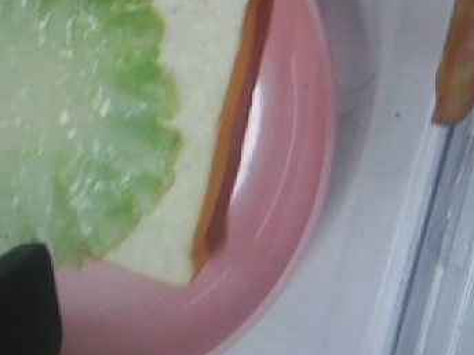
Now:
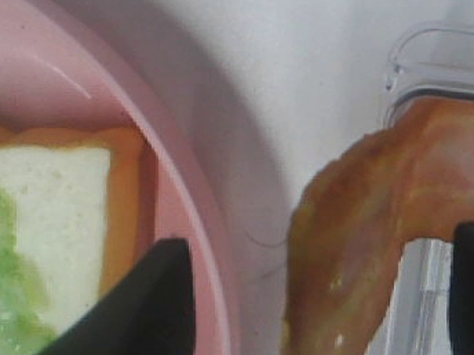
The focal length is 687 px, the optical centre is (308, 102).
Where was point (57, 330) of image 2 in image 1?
[184, 131]
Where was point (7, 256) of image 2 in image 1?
[150, 66]
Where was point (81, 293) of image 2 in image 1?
[209, 101]
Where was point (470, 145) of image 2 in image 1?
out of view
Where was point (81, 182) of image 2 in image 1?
[224, 7]
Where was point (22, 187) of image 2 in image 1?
[173, 8]
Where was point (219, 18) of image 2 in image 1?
out of view
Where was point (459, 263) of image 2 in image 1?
on the gripper
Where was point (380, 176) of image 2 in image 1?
out of view
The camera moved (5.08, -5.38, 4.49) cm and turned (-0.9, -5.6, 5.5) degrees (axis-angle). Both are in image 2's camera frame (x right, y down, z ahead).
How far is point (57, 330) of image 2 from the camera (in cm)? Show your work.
In image 1: (184, 131)
Lens distortion: small
Without the rotation = (184, 131) rotated by (0.9, 5.6, -5.5) degrees = (255, 128)
Parallax in y = 128 - 330 = -202 px
Pixels from centre = 128 - 102 = 26 px
Depth = (focal length · move down - pixels from centre · move ahead) / parallax = (687 · (-5.38) - 26 · 4.49) / (-202) = (-3696.06 - 116.74) / (-202) = -3812.8 / (-202) = 18.9 cm
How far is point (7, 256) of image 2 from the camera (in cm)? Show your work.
In image 1: (150, 66)
Lens distortion: small
Without the rotation = (150, 66) rotated by (0.9, 5.6, -5.5) degrees = (216, 68)
Parallax in x = 216 - 7 = 209 px
Pixels from centre = 216 - 308 = -92 px
Depth = (focal length · move right - pixels from centre · move ahead) / parallax = (687 · 5.08 - (-92) · 4.49) / 209 = (3489.96 - (-413.08)) / 209 = 3903.04 / 209 = 18.7 cm
